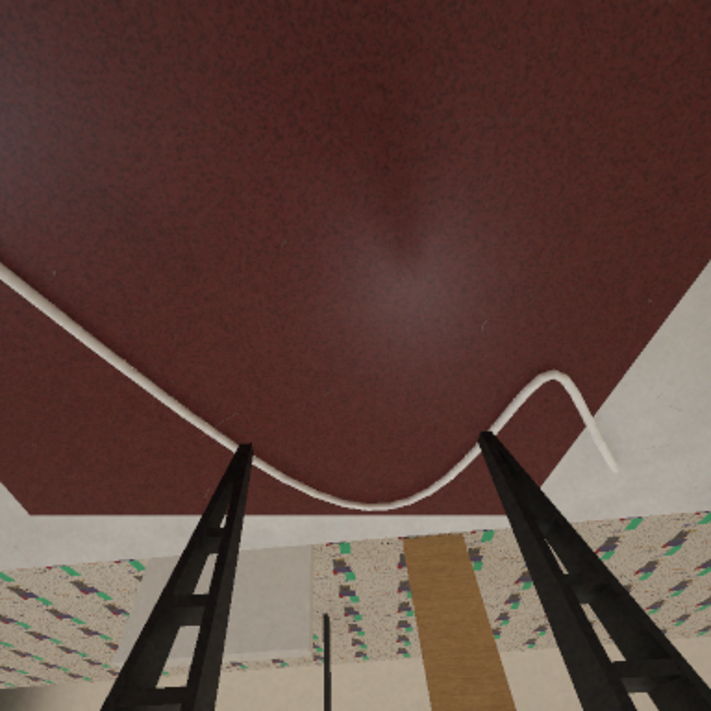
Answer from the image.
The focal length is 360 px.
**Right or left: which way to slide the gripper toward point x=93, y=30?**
Left, as far as I can tell.

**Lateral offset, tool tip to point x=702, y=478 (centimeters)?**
Approximately 25.4 cm to the right.

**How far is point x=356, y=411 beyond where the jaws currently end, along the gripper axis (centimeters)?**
Roughly 6.4 cm.

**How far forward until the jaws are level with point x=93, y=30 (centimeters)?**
Around 6.1 cm to go.

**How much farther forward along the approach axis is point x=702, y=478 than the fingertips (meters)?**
Around 0.066 m to go.

